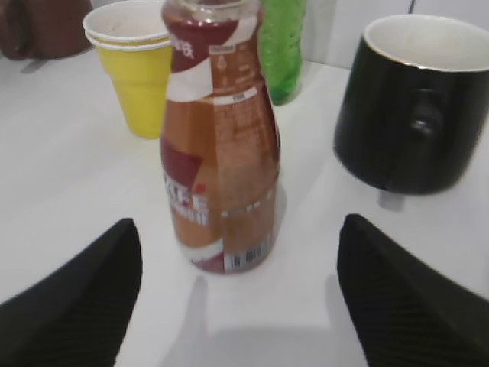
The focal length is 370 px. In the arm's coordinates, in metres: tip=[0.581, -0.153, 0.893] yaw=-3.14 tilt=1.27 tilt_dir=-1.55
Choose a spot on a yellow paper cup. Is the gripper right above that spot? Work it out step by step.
Yellow paper cup: at (136, 64)
Spot straight below the gripper: (248, 332)
Offset right in the image ~ -0.067 m
Offset up in the image ~ 0.156 m
Image right, in the arm's axes = (cos(yaw), sin(yaw)) = (cos(-3.14), sin(-3.14)) = (-1.000, -0.002)
Image up, in the arm's axes = (-sin(yaw), cos(yaw)) = (0.002, -1.000)
Move = offset right * image right + offset up * image up = -0.067 * (-1.000, -0.002) + 0.156 * (0.002, -1.000) = (0.067, -0.156) m
New position = tip + move = (0.581, -0.153) + (0.067, -0.156) = (0.648, -0.309) m
Length of the move = sqrt(0.067**2 + (-0.156)**2) = 0.170 m
Lined up (within 0.02 m)? 0.170 >= 0.02, so no
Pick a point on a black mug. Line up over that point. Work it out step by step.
Black mug: at (411, 120)
Spot straight below the gripper: (248, 332)
Offset right in the image ~ 0.088 m
Offset up in the image ~ 0.089 m
Image right, in the arm's axes = (cos(yaw), sin(yaw)) = (cos(-3.14), sin(-3.14)) = (-1.000, -0.002)
Image up, in the arm's axes = (-sin(yaw), cos(yaw)) = (0.002, -1.000)
Move = offset right * image right + offset up * image up = 0.088 * (-1.000, -0.002) + 0.089 * (0.002, -1.000) = (-0.088, -0.089) m
New position = tip + move = (0.581, -0.153) + (-0.088, -0.089) = (0.493, -0.242) m
Length of the move = sqrt((-0.088)**2 + (-0.089)**2) = 0.125 m
Lined up before the move (within 0.02 m)? 0.125 >= 0.02, so no
